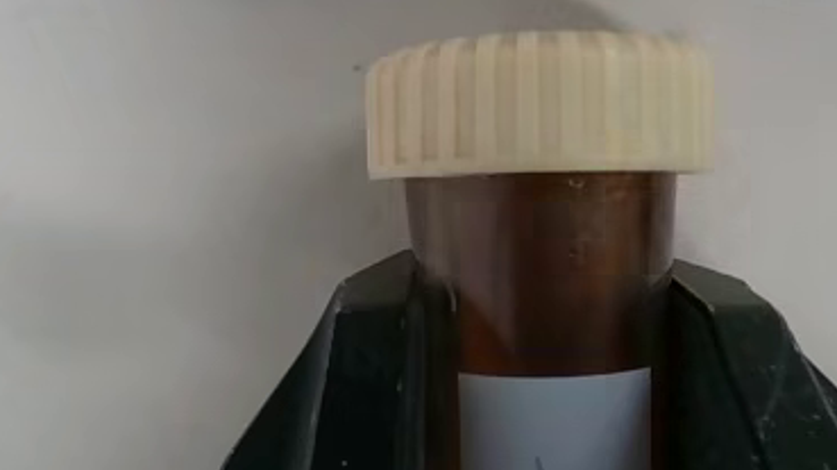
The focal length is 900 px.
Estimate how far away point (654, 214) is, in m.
0.081
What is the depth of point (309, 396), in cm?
7.2
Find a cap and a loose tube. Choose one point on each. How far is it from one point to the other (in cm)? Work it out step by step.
Cap: at (540, 105), depth: about 7.4 cm
Loose tube: at (543, 330), depth: about 7.8 cm
Offset across the image: about 1.9 cm
Depth offset = 7.8 - 7.4 = 0.4 cm
Straight-line distance = sqrt(offset across the image^2 + depth offset^2) = sqrt(1.9^2 + 0.4^2) = 1.9 cm
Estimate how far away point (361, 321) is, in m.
0.079
